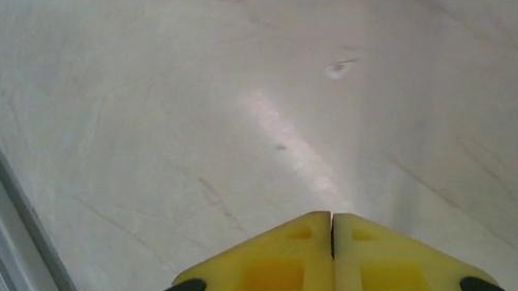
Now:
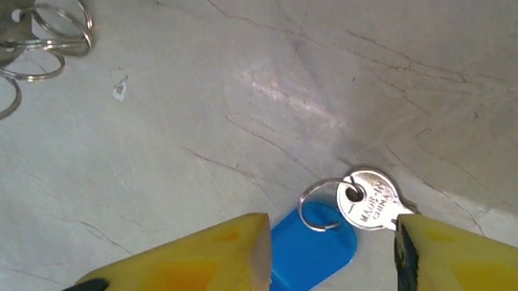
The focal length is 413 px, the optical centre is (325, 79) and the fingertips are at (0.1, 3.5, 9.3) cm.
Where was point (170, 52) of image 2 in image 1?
[423, 55]
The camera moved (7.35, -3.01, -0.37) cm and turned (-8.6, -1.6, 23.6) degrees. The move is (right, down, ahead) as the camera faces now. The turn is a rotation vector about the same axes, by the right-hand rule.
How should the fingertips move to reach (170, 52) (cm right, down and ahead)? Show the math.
In image 1: (423, 55)
Lens distortion: small
Without the rotation = (423, 55) rotated by (8.6, 1.6, -23.6) degrees = (406, -48)
Shift in x = 406 - 170 = 236 px
Pixels from centre = 406 - 325 = 81 px
Depth = (focal length × move right - pixels from centre × move ahead) / shift = (413 × 7.35 - 81 × (-0.37)) / 236 = (3035.55 - (-29.97)) / 236 = 3065.52 / 236 = 13.0 cm
Right of the camera = (x - centre x) × depth / focal length = (170 - 325) × 13.0 / 413 = -4.9 cm
Down from the camera = (y - centre y) × depth / focal length = (52 - 79) × 13.0 / 413 = -0.8 cm
From the fingertips = (right, down, depth) - fingertips = (-4.9, -0.8, 13.0) - (0.1, 3.5, 9.3) = (-5.0, -4.3, 3.7) cm
Would the fingertips close on that exact spot? no
